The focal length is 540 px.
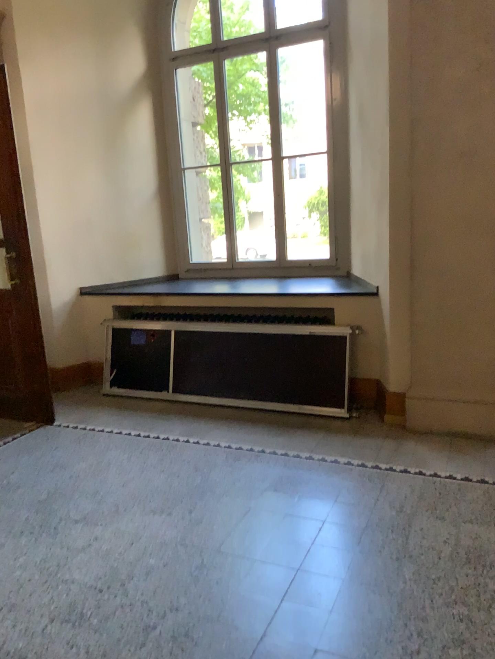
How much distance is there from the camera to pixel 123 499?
9.92 ft

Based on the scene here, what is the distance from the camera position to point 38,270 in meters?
4.44

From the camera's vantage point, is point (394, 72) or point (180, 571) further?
point (394, 72)

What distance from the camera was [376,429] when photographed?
3799 millimetres

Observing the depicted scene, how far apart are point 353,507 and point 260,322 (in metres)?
2.03

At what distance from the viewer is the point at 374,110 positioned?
3674 mm

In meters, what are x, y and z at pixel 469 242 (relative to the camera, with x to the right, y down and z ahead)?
(1.35, -0.49, 3.31)

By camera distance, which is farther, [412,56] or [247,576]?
[412,56]

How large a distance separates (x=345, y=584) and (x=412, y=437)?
158cm

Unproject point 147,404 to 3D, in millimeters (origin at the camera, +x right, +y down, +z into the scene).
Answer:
(-847, 698, 4637)

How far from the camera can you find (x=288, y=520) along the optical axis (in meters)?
2.72

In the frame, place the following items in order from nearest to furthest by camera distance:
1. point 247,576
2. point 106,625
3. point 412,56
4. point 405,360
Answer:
point 106,625
point 247,576
point 412,56
point 405,360

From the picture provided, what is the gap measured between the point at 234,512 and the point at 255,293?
208 cm

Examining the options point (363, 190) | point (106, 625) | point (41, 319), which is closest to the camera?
point (106, 625)

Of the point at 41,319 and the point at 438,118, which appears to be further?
the point at 41,319

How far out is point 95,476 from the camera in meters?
3.33

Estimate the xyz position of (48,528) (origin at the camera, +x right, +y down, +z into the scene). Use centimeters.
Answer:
(-101, 105, 278)

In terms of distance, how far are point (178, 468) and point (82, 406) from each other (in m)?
1.59

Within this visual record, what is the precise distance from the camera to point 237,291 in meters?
4.61

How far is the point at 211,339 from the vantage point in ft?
14.8

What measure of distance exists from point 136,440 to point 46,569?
4.82 feet

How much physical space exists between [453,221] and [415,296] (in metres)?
0.54

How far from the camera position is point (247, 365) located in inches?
173
